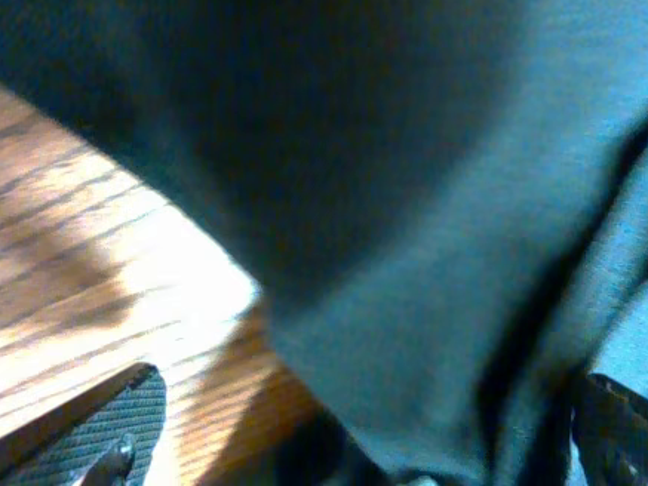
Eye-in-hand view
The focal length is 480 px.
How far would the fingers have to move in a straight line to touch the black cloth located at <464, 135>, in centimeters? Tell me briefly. That's about 5.3 cm.
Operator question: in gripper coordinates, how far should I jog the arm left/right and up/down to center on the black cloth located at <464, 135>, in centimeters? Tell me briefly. Shift 1.8 cm to the right and 4.7 cm up.
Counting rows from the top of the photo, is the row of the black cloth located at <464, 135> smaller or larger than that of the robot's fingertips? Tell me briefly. The row number is smaller for the black cloth located at <464, 135>.
